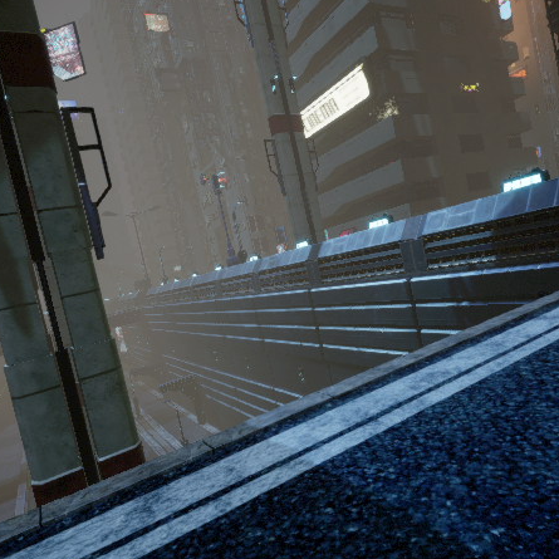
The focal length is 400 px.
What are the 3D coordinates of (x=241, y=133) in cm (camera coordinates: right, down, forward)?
(-521, -1919, 5365)

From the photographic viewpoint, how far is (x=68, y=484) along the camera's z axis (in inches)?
302

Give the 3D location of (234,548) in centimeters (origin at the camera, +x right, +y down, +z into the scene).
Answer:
(-23, 134, 194)

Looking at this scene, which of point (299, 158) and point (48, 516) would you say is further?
point (299, 158)

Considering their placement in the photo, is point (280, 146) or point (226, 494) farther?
point (280, 146)

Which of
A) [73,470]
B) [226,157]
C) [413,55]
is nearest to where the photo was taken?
[73,470]

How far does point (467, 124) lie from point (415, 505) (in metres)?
36.0

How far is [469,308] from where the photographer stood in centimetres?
1328

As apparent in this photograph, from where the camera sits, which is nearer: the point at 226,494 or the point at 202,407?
the point at 226,494

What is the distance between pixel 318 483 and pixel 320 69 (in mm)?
37442

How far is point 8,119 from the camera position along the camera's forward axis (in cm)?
816

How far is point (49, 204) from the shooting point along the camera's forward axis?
8.00 meters

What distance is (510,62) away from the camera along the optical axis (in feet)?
122

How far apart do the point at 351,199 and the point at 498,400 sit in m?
30.9

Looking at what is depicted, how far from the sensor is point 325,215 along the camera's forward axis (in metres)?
35.7

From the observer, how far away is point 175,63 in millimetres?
53336

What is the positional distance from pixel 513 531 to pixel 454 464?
59 centimetres

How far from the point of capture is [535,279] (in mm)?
11527

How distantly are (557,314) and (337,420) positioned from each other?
357 centimetres

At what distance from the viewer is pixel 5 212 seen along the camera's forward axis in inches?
298

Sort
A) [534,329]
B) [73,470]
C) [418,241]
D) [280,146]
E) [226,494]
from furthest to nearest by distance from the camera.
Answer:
[280,146] > [418,241] > [73,470] > [534,329] > [226,494]

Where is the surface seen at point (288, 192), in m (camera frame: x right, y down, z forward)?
(0.42, -5.19, 24.60)

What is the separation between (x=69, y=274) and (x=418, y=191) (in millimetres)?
26696
